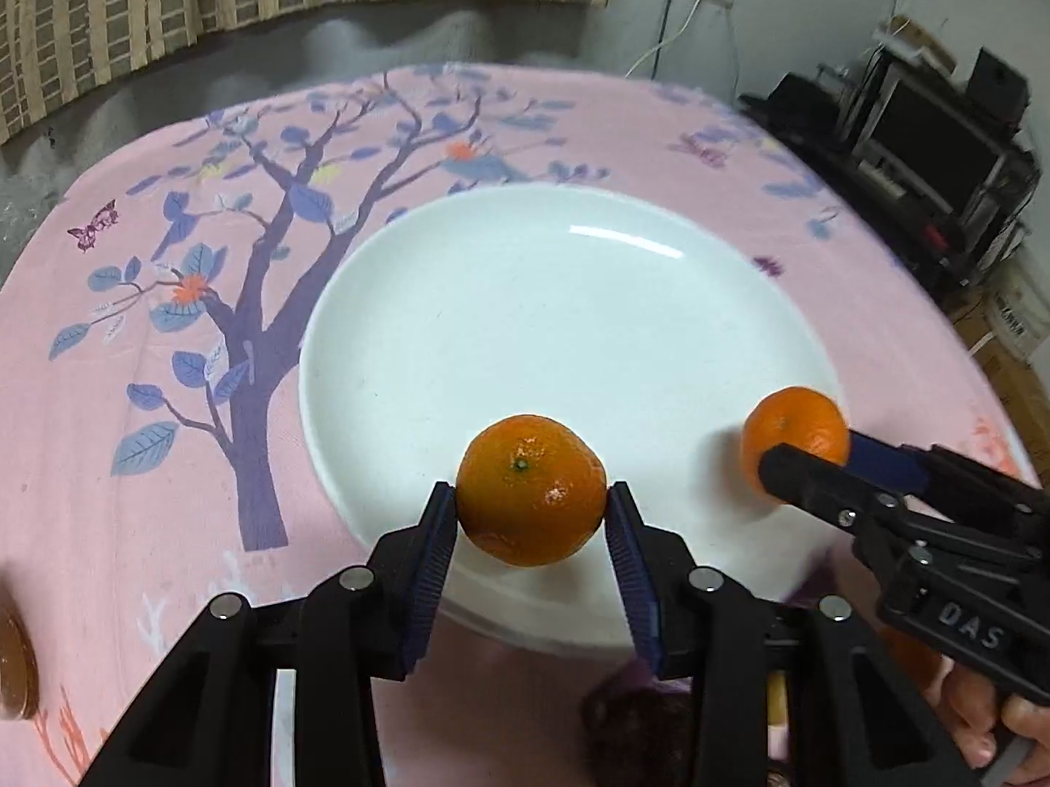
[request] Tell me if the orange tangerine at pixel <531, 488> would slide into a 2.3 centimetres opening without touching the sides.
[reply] no
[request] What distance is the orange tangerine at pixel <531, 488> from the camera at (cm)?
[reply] 11.1 centimetres.
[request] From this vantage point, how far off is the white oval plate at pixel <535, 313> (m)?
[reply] I'd say 0.231 metres.
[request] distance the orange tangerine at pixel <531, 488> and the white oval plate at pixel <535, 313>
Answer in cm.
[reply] About 13.5 centimetres, straight-line.
